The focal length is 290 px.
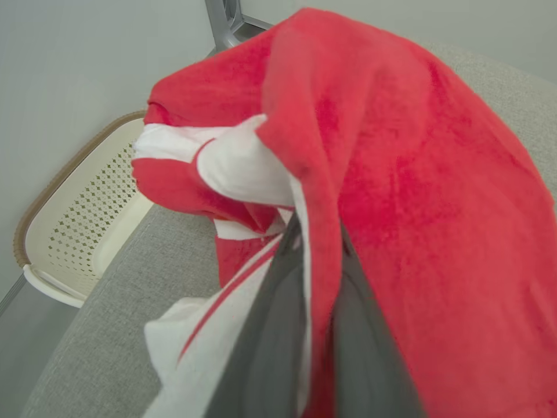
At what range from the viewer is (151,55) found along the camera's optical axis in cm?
50.3

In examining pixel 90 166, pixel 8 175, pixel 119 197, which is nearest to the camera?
pixel 8 175

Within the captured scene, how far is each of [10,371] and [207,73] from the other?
0.573m

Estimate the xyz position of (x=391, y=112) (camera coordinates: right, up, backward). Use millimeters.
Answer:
(47, 40, -111)

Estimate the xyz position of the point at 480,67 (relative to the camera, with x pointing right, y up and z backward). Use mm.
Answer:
(205, 144, -259)

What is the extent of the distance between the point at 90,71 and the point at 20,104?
10.5 cm

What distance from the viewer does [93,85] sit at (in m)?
0.433

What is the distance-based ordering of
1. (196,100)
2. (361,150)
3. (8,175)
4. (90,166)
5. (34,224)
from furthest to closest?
(90,166) → (34,224) → (8,175) → (196,100) → (361,150)

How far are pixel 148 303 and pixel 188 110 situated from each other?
0.386 ft

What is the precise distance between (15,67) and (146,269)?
0.333m

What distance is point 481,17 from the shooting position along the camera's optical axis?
1.550 ft

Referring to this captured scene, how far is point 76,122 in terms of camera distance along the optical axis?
0.436m

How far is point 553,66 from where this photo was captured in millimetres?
468

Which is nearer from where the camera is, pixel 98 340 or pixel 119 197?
pixel 98 340

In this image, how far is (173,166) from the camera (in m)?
0.137

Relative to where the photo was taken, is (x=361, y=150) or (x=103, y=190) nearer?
(x=361, y=150)

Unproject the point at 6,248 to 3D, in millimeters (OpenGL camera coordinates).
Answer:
(-384, -55, -421)

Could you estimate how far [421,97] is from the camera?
4.56 inches

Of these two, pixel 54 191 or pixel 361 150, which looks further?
pixel 54 191

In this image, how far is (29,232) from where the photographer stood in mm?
420

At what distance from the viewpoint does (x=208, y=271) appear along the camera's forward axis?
18.2 cm

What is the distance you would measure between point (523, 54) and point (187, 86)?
0.666 metres

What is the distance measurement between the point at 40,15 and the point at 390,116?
0.436 meters
